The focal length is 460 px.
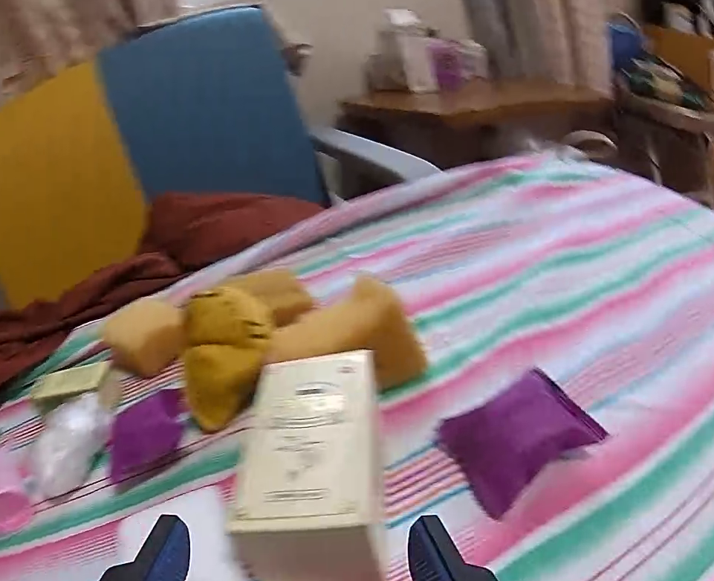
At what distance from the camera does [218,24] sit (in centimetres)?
86.2

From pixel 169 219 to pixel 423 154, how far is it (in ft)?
1.982

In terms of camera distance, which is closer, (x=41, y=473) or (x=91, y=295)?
(x=41, y=473)

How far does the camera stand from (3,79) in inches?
32.51

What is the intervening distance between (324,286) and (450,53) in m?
1.038

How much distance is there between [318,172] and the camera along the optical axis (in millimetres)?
979

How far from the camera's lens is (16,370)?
0.325 m

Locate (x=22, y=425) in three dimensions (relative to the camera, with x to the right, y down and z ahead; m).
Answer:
(-0.276, 0.098, 0.292)

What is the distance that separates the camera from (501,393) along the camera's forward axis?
0.205 m

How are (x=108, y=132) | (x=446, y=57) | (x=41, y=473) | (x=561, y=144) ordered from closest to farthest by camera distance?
(x=41, y=473) < (x=108, y=132) < (x=561, y=144) < (x=446, y=57)

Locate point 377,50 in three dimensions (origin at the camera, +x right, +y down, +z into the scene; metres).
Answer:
(0.077, -0.700, 1.194)

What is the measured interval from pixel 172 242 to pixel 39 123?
52.8cm

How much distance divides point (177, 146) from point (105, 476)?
2.575ft

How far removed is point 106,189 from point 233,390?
78.5cm

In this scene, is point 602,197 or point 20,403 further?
point 602,197

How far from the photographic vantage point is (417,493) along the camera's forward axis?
19.3 centimetres

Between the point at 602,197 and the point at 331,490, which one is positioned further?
the point at 602,197

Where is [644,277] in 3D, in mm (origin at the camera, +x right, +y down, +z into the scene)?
(232, -25, 318)

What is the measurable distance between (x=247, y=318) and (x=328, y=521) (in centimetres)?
13.7

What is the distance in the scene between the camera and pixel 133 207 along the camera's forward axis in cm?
86.0

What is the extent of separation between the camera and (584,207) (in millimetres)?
434

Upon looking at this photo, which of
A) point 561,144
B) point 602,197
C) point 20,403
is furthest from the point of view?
point 561,144

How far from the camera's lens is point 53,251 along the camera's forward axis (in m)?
0.818
